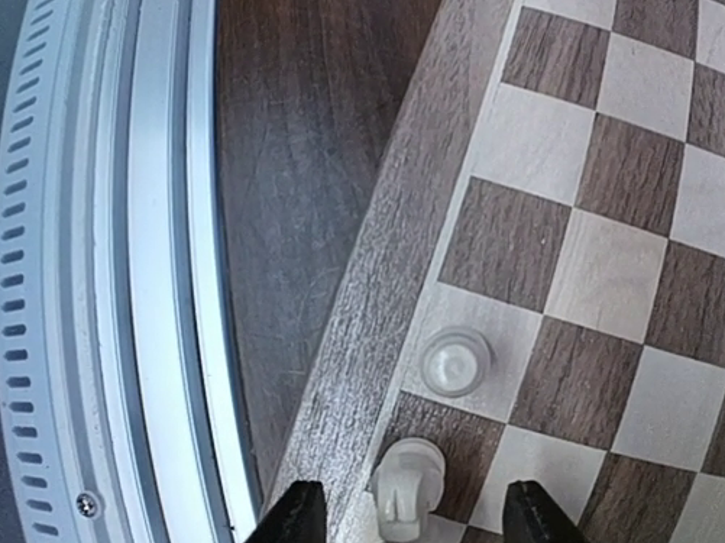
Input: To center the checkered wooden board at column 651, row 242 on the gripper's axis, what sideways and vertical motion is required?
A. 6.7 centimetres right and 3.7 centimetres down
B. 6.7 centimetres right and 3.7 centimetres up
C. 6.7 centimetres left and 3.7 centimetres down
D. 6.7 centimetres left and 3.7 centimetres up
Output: B.
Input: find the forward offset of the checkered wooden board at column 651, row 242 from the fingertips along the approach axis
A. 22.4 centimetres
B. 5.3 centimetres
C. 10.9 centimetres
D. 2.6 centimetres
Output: B.
